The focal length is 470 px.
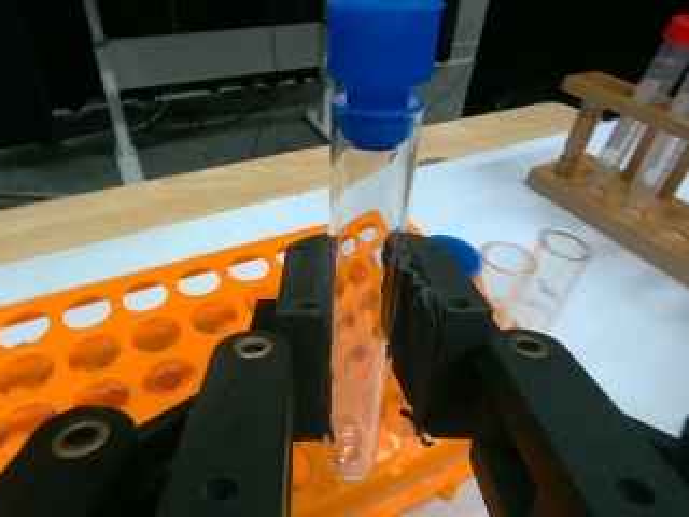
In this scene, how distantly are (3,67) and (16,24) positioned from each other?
0.556 ft

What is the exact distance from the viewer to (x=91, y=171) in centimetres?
152.3

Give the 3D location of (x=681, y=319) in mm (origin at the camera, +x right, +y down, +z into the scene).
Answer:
(190, 35, 273)

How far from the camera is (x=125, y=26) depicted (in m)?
1.52

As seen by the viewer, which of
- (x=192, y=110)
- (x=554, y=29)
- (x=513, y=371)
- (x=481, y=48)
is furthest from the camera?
(x=192, y=110)

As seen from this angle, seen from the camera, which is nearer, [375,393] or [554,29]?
[375,393]

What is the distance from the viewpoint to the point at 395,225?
0.07m

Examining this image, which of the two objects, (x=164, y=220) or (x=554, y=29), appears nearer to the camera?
(x=164, y=220)

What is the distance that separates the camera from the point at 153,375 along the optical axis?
16.2cm

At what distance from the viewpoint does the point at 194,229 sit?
0.992 ft

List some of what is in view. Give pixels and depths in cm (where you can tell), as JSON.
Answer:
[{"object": "blue-capped glass tube", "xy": [369, 270]}, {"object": "orange rack", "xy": [78, 356], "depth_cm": 16.6}]

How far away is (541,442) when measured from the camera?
56 millimetres

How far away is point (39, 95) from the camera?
126.8 cm

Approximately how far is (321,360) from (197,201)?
31.3 centimetres

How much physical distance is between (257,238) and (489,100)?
1282 mm

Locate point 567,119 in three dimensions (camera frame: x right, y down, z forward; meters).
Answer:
(0.251, -0.157, 0.542)

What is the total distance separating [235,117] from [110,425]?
77.84 inches

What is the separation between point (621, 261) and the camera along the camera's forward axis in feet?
1.02
